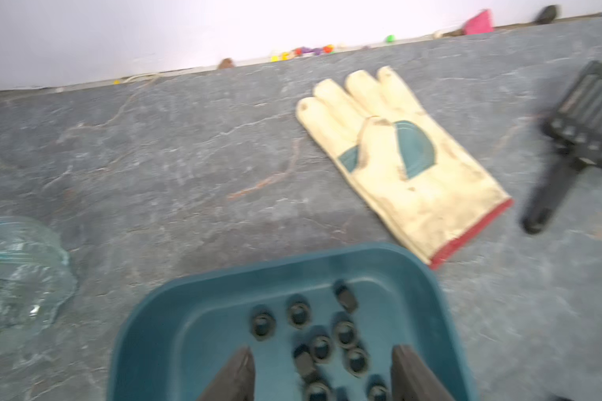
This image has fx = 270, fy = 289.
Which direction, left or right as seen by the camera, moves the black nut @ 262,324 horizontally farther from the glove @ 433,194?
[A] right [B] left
B
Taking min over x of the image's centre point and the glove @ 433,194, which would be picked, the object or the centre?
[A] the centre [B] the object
A
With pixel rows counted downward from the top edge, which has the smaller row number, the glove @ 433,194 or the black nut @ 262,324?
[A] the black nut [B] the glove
B
